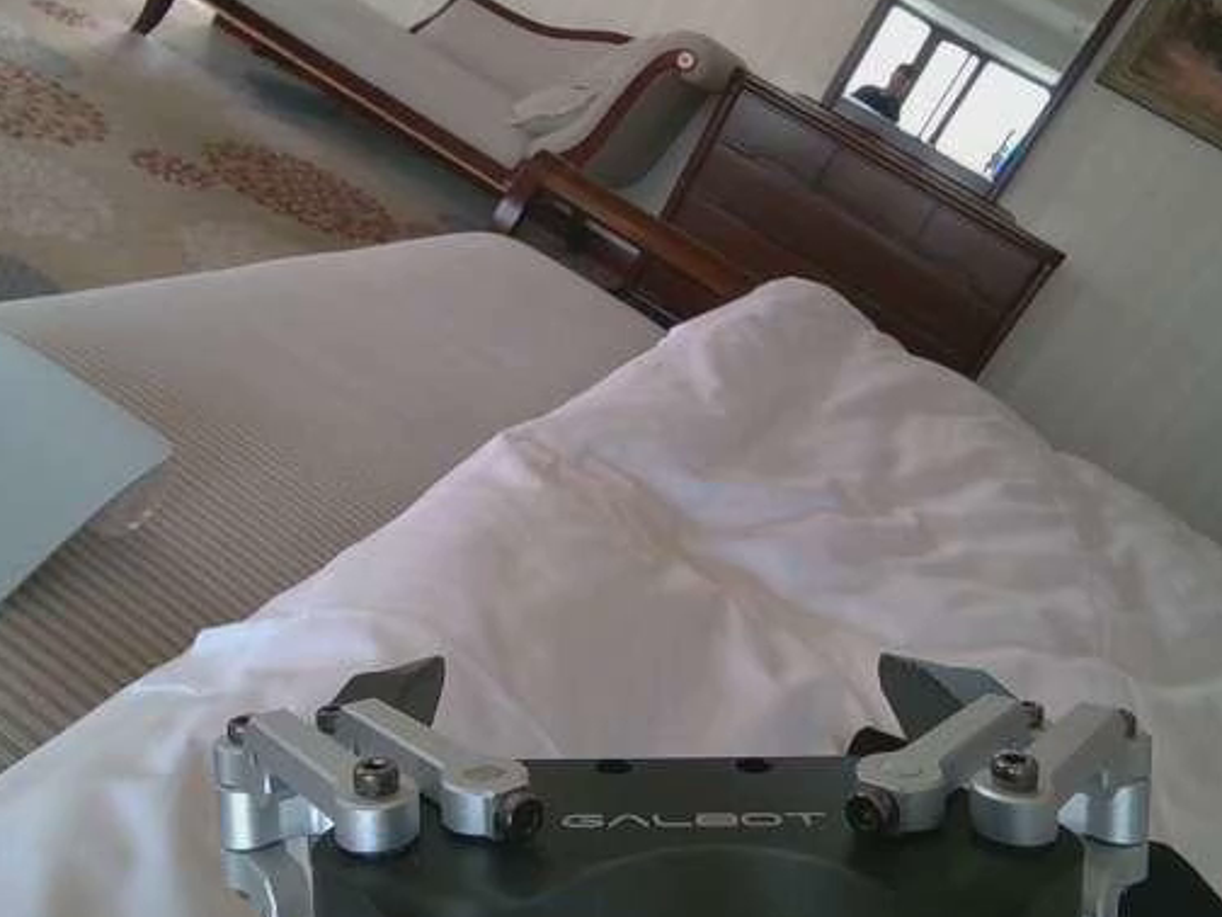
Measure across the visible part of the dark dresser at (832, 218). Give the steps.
True span ≈ 113.7 cm
Endpoints: (698, 145), (1017, 319)
Span in pixels = sqrt((1017 - 698)^2 + (319 - 145)^2) = 363 px
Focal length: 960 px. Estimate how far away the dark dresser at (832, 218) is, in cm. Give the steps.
Depth = focal length * true span / span in pixels = 960 * 113.7 / 363 = 300.7 cm
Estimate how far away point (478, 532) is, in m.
0.444
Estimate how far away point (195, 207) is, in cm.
225.1
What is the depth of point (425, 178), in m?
3.373
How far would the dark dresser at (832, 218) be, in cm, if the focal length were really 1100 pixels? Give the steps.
Depth = focal length * true span / span in pixels = 1100 * 113.7 / 363 = 344.5 cm
